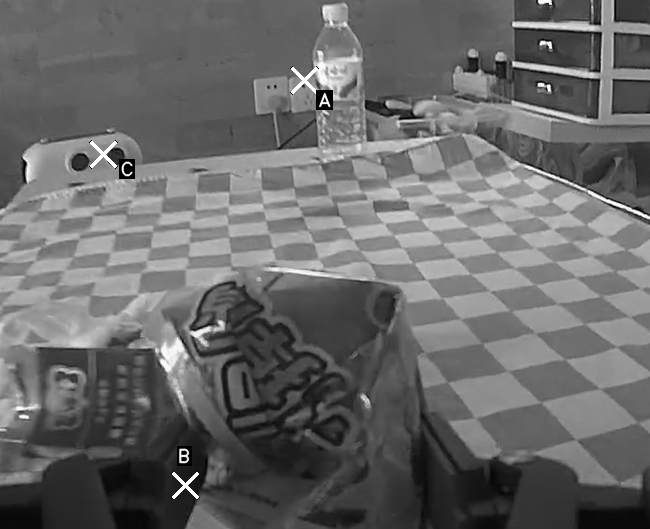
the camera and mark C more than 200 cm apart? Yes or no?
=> No
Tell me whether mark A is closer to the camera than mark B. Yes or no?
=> No
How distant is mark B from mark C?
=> 124 cm
